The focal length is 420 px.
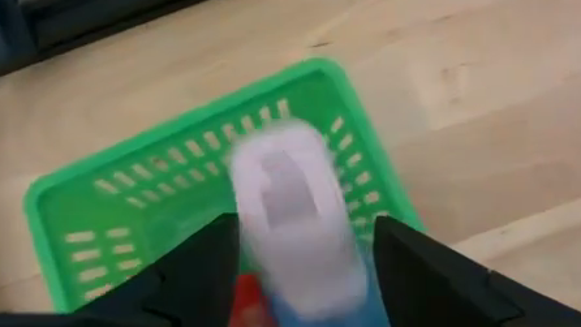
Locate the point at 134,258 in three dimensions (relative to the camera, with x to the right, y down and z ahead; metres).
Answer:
(-0.062, 0.038, 0.163)

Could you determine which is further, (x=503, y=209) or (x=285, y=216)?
(x=503, y=209)

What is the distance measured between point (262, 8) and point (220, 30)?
23mm

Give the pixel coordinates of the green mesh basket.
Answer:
(106, 202)

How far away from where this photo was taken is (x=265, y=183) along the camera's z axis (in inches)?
5.60

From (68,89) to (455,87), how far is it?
181mm

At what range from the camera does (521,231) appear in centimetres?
18.3

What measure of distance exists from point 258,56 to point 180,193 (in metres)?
0.075

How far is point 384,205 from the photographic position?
0.139 m

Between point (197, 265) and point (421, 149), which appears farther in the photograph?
point (421, 149)

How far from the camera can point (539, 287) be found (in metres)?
0.180

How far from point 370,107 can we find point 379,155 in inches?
2.50

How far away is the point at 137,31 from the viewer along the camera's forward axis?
200mm

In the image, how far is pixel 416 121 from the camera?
0.628 ft

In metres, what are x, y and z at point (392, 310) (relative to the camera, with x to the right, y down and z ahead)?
(0.022, 0.032, 0.094)

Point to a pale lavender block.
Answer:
(292, 214)

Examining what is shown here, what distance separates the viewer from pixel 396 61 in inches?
7.70

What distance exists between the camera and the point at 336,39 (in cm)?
19.8

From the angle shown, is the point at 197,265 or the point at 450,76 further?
the point at 450,76
